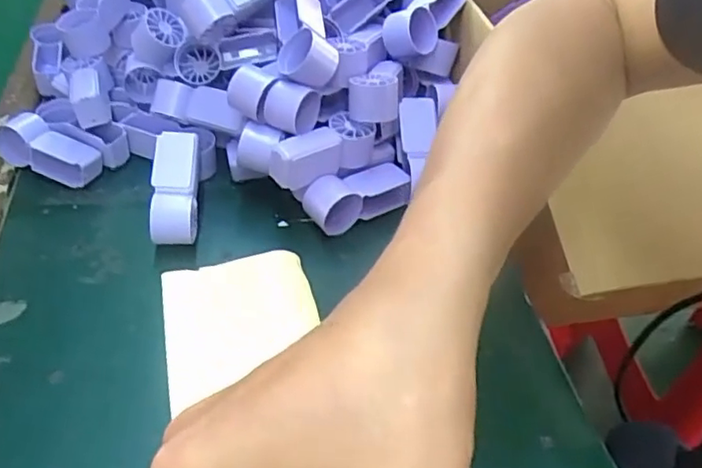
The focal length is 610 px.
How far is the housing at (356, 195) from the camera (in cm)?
49.3
